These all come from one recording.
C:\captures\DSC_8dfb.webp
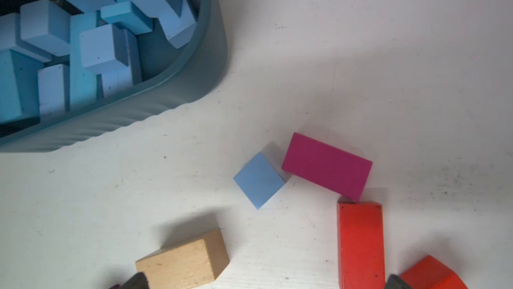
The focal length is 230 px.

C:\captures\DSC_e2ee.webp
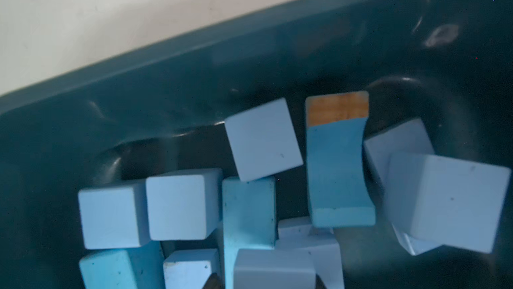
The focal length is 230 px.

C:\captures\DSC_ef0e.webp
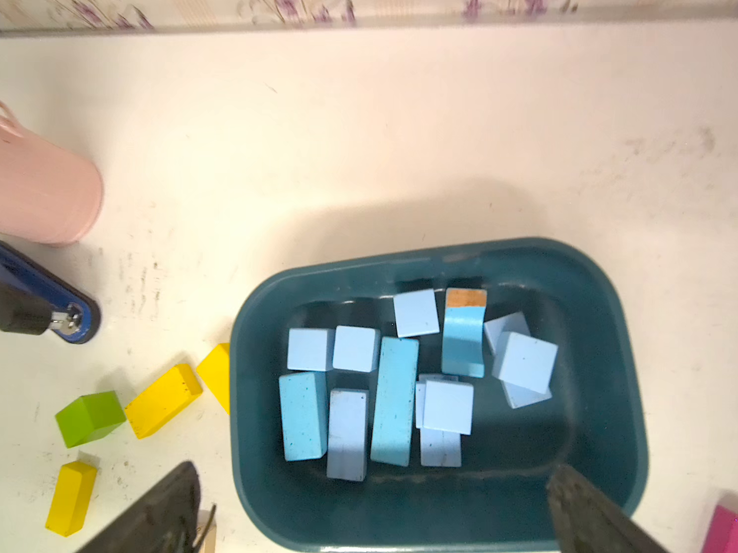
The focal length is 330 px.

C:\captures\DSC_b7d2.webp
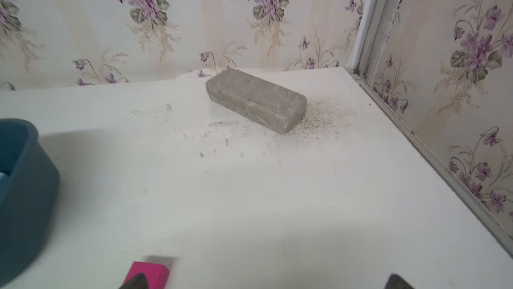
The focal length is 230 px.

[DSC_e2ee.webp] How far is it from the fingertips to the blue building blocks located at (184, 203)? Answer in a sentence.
From the fingertips, the distance to the blue building blocks located at (184, 203) comes to 2.1 inches.
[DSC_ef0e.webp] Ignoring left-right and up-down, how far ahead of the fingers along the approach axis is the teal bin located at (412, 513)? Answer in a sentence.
The gripper's remaining advance to be level with the teal bin located at (412, 513) is 2.9 inches.
